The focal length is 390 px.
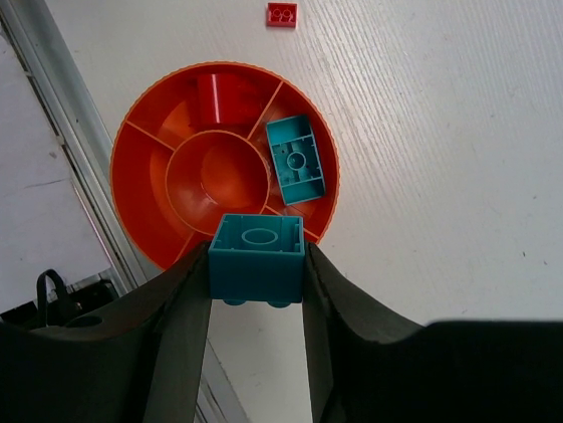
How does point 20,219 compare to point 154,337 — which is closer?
point 154,337

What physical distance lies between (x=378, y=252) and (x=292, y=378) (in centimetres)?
14.7

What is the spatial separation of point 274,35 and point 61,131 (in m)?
0.205

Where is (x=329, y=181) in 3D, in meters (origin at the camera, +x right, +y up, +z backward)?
(0.033, 0.021, -0.271)

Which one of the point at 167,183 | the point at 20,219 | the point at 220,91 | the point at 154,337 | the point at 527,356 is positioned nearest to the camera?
the point at 527,356

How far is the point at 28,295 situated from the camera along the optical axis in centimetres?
36.3

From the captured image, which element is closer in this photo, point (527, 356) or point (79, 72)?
point (527, 356)

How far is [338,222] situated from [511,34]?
0.698 ft

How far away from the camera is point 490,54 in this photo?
0.328 m

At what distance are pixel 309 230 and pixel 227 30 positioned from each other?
185mm

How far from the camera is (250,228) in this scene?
0.504ft

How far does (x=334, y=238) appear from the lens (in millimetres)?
355

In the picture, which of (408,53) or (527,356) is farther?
(408,53)

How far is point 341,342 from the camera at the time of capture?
6.5 cm

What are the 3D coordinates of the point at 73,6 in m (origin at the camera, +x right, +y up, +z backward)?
(-0.176, 0.174, -0.324)

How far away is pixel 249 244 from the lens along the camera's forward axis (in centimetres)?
13.9

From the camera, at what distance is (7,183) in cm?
34.5

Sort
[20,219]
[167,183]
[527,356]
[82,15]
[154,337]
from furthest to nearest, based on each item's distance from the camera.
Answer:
[20,219]
[82,15]
[167,183]
[154,337]
[527,356]

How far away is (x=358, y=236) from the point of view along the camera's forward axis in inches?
13.97

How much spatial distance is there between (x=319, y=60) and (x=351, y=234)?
0.502ft

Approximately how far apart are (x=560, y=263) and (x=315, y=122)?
27.2cm

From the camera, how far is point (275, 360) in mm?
375

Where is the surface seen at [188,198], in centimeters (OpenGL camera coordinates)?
(-6.3, 0.9, -26.6)
